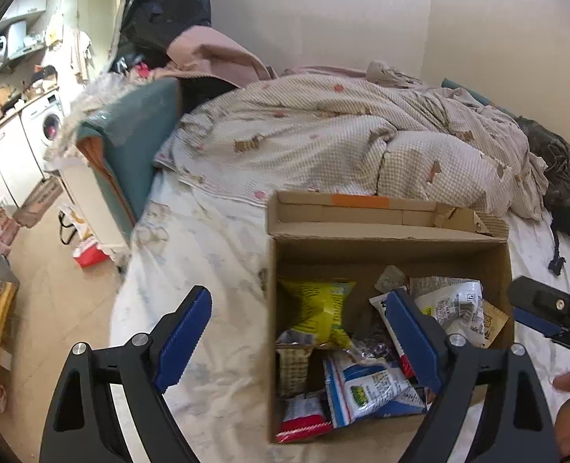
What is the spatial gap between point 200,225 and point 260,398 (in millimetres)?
308

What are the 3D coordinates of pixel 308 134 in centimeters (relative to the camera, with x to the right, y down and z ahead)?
(5.2, -21.8, 51.2)

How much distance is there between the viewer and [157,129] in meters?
0.51

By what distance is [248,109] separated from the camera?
57.0cm

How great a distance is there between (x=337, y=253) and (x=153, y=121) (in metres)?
0.52

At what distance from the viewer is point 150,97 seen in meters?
0.44

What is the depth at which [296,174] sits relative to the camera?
19.16 inches

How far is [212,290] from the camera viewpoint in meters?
0.33

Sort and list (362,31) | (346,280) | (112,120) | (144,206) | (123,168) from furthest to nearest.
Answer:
(362,31)
(144,206)
(123,168)
(112,120)
(346,280)

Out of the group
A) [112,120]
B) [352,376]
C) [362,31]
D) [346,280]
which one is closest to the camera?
[352,376]

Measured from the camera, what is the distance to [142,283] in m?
0.33

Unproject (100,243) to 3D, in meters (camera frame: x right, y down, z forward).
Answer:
(-0.764, 0.057, 0.786)

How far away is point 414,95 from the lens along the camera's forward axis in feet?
1.89

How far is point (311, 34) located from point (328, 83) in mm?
1003

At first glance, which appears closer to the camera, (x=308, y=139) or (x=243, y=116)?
(x=308, y=139)

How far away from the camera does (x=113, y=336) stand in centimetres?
27.4

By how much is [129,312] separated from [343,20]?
171.1cm

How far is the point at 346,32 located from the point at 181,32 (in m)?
1.07

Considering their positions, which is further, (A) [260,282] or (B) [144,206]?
(B) [144,206]

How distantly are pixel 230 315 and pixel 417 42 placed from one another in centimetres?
191.3

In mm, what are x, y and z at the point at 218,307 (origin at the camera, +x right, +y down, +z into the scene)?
(-93, 105, 315)

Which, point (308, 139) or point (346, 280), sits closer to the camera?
point (346, 280)

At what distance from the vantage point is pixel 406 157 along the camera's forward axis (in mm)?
412
